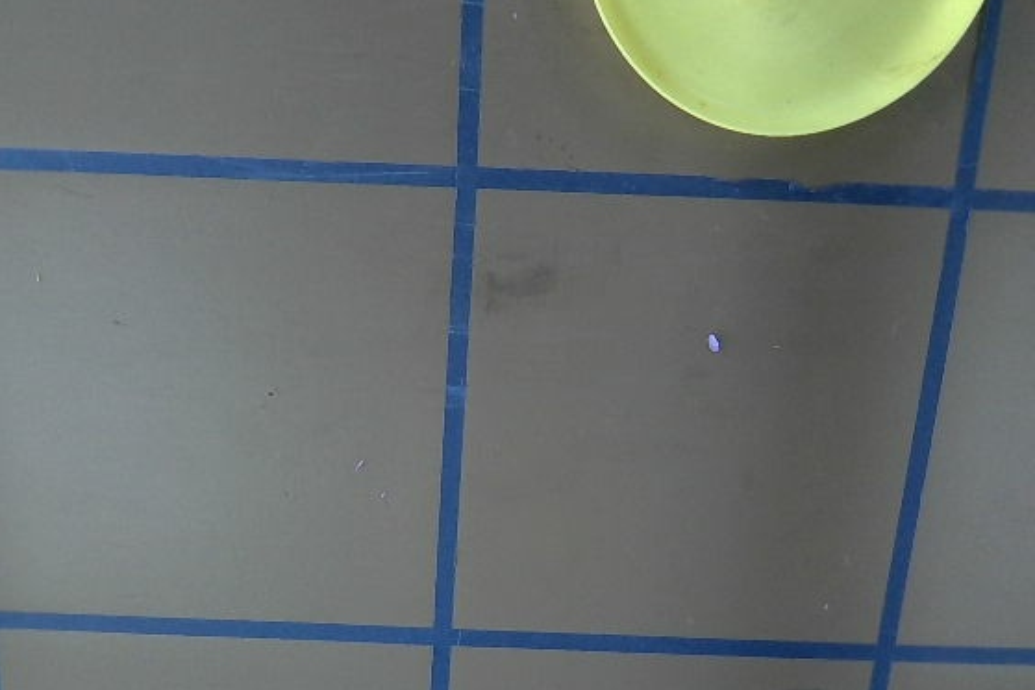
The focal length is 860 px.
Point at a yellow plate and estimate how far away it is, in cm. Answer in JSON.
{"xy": [793, 49], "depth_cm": 38.6}
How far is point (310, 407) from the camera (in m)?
0.432
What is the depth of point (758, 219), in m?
0.410
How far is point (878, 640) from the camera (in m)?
0.461
